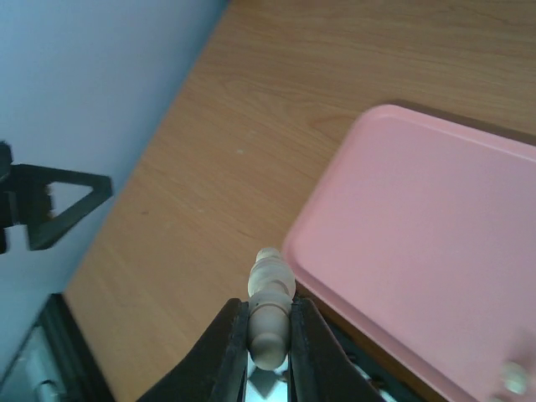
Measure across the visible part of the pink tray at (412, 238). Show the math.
Real size ≈ 25.5 cm
Opposite edges: (409, 110), (409, 368)
Size in the image = 368 − 110 = 258 px
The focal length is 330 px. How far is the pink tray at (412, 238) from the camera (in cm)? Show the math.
Depth = focal length × real size / size in the image = 330 × 25.5 / 258 = 32.6 cm
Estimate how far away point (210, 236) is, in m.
0.470
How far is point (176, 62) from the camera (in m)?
0.653
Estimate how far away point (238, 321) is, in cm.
7.5
